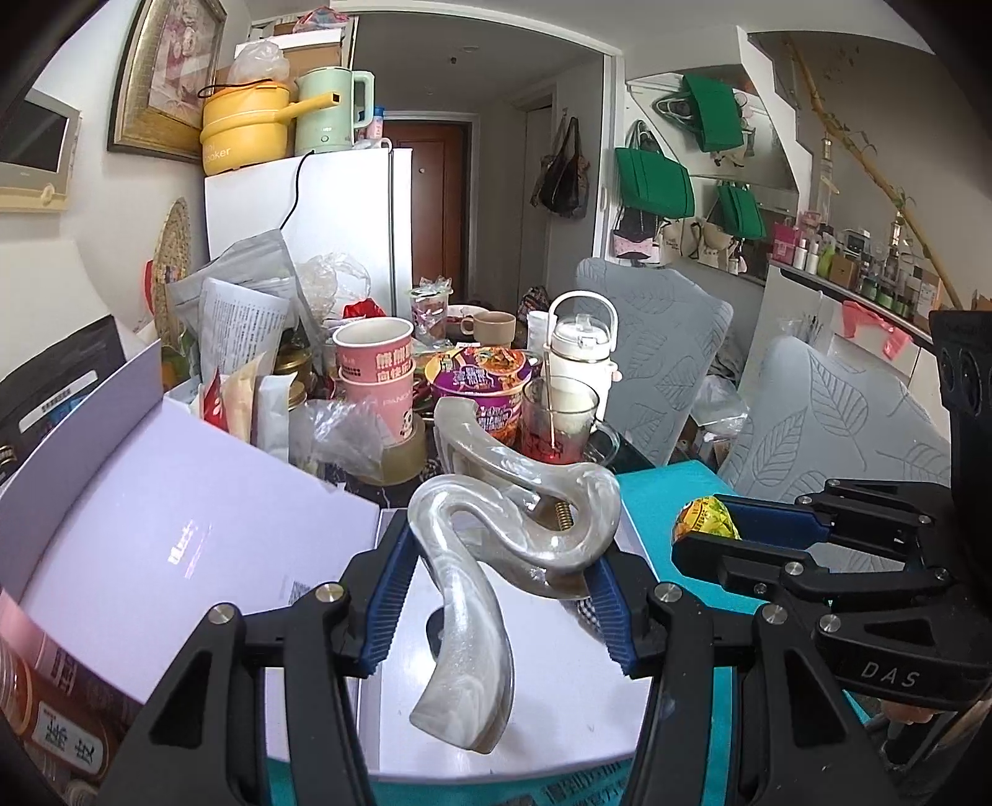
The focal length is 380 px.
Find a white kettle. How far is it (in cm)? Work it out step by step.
Location: (580, 345)
Endpoints: (546, 357), (610, 353)
Size in pixels = √((610 - 546)² + (357 - 353)²) = 64 px
Real size ≈ 8.5 cm
Depth = focal length × real size / size in pixels = 380 × 8.5 / 64 = 50.5 cm
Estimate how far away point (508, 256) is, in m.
3.085
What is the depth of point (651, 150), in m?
1.459
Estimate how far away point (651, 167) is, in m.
1.404
